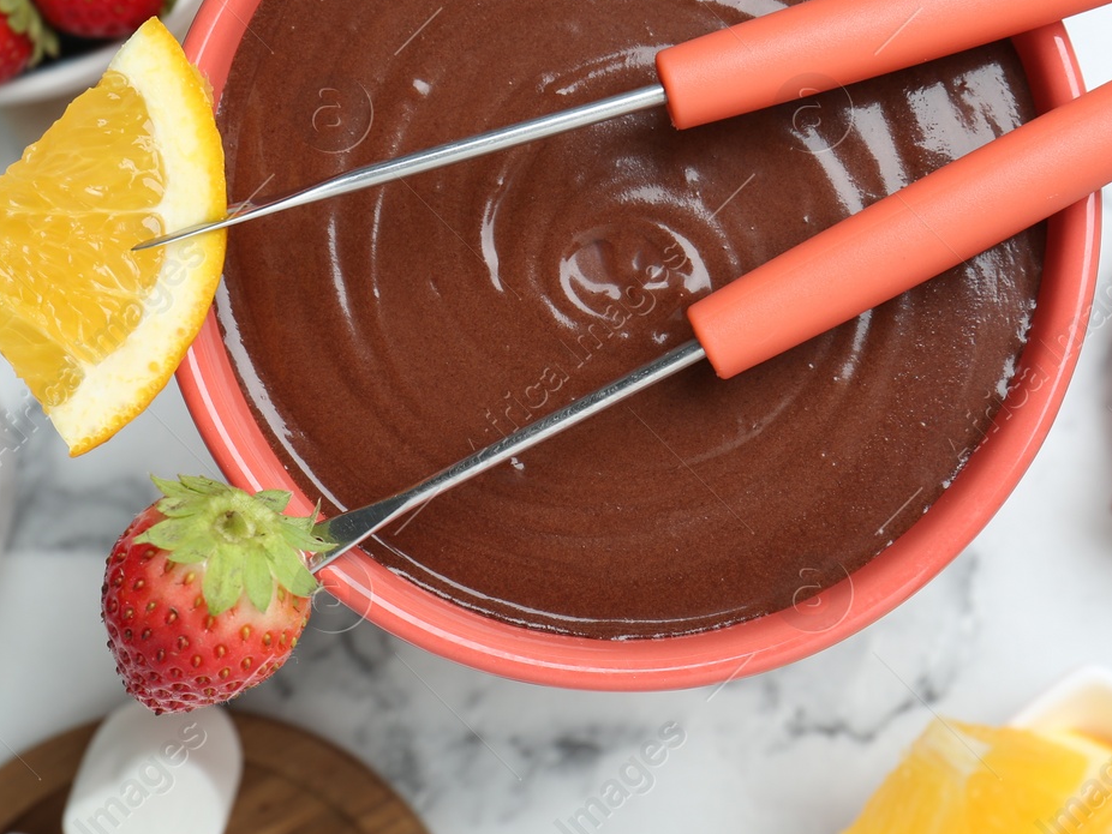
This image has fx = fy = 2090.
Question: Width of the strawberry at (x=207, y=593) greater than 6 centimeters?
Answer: no

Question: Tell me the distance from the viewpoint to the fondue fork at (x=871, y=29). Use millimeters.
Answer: 281 millimeters

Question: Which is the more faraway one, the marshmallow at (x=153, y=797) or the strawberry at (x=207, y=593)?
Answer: the marshmallow

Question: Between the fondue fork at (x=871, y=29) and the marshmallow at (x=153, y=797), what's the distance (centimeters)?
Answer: 19.3 centimeters

